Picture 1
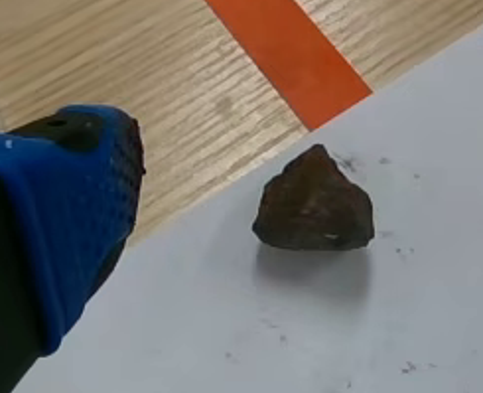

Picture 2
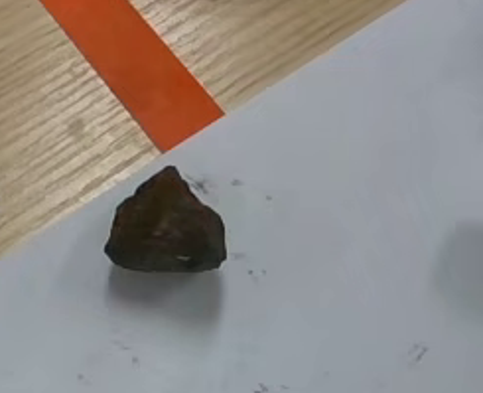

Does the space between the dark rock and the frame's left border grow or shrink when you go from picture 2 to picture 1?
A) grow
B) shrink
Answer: A
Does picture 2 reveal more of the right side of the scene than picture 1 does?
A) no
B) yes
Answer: B
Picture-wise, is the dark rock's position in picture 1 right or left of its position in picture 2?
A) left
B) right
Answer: B
